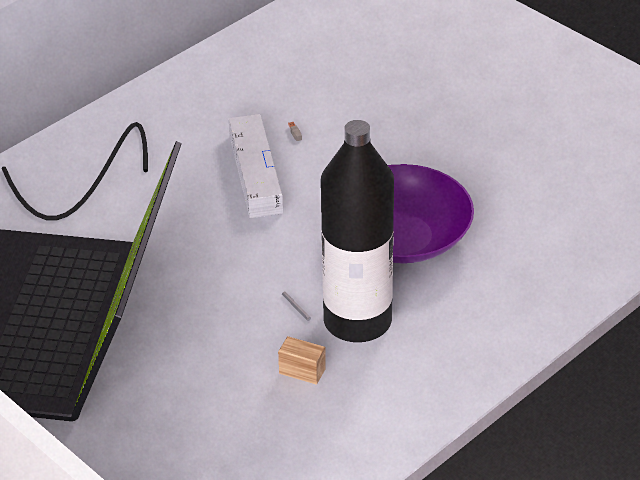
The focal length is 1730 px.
Prompt: What distance separates the spot at [45, 243] from the camera? (Unit: centimetres) A rough figure will do. Format: JSON
Response: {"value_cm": 232}

Prompt: What distance separates the block at [302, 360] from the camera? (Unit: centimetres) A rough figure will do. Format: JSON
Response: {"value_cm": 212}

Prompt: What distance separates the spot at [81, 390] from the camera? (Unit: centimetres) A rough figure will do. Format: JSON
Response: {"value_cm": 208}

Prompt: What distance separates the bottle at [357, 239] from the camera? (Unit: centimetres) A rough figure will do. Format: JSON
Response: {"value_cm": 208}

Prompt: What distance separates the laptop at [64, 310] from the camera? (Unit: centimetres) A rough figure will do. Format: JSON
Response: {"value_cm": 223}

Prompt: What distance separates the spot at [85, 336] from the camera? (Unit: centimetres) A rough figure will do. Format: JSON
Response: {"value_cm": 219}

Prompt: Estimate the distance from the camera to the spot at [7, 317]. (Unit: centimetres) A rough figure will do. Format: JSON
Response: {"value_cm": 222}

